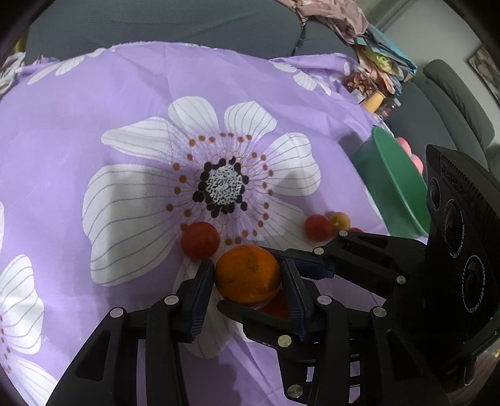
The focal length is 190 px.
compared to the green bowl located at column 394, row 184, is the purple flowered cloth located at column 129, row 144 closer to or farther from the camera?
Answer: closer
Judging by the image, which way, down or up, should the orange located at column 247, row 272 go to reach the green bowl located at column 394, row 184?
Answer: up
Is it left or right that the green bowl located at column 394, row 184 needs to move in order to be horizontally centred in the image?
Answer: left
To reach where the green bowl located at column 394, row 184 sits, must the orange located at column 247, row 272 move closer to the camera or farther from the camera?
Answer: farther
